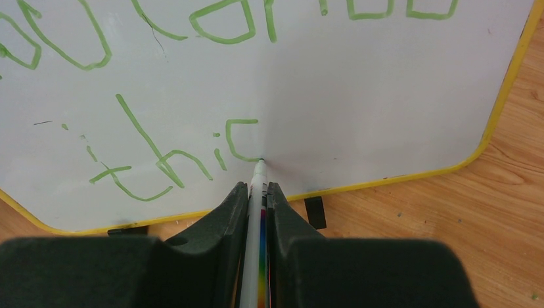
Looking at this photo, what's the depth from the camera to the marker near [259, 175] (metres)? 0.158m from the camera.
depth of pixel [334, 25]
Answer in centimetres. Around 14.3cm.
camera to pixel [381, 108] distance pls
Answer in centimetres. The depth is 17.4cm.
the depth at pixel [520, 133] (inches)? Roughly 9.4in from the viewpoint.
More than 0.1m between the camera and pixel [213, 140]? yes
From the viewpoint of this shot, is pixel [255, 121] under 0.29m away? yes
